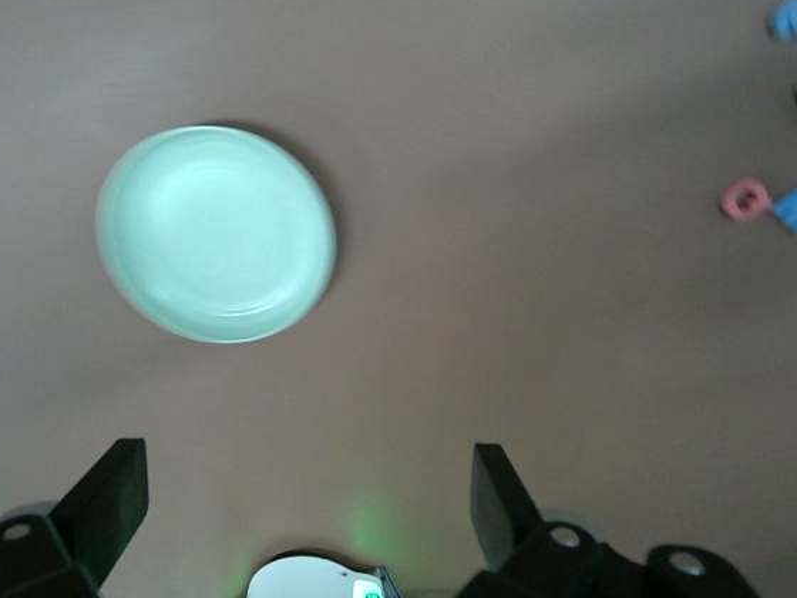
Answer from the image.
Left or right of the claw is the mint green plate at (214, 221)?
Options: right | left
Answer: left
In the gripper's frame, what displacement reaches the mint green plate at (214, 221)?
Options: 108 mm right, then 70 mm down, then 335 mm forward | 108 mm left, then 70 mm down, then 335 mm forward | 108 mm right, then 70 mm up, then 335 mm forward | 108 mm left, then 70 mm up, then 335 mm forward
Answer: 108 mm left, then 70 mm up, then 335 mm forward
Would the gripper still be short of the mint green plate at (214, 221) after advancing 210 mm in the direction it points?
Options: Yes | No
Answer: Yes
